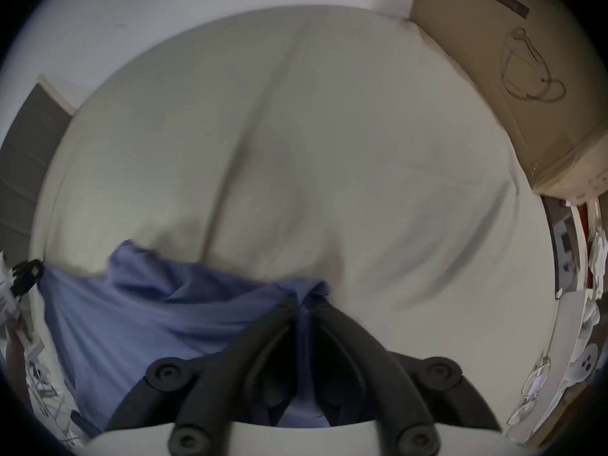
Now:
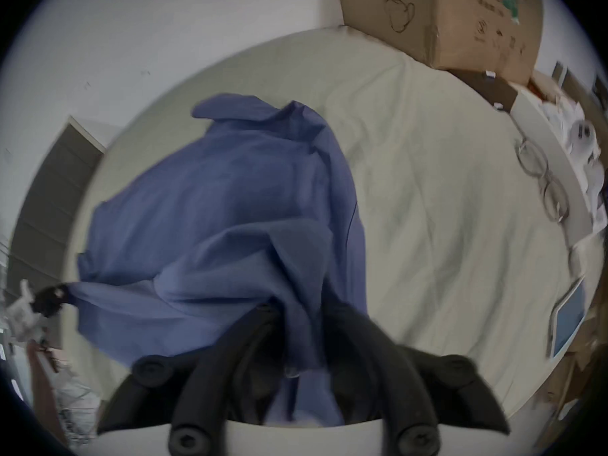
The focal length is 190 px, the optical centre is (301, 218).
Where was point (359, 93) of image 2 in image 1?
[439, 302]
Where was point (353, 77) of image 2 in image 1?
[446, 225]
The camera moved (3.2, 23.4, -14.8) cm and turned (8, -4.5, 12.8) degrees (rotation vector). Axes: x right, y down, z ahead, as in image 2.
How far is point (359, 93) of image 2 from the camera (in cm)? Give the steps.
Match in image 1: (439, 302)
Lens distortion: too large to triangulate
Depth: about 23.5 cm
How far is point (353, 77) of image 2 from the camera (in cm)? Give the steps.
Match in image 1: (446, 225)
Lens distortion: too large to triangulate
Depth: about 25.8 cm
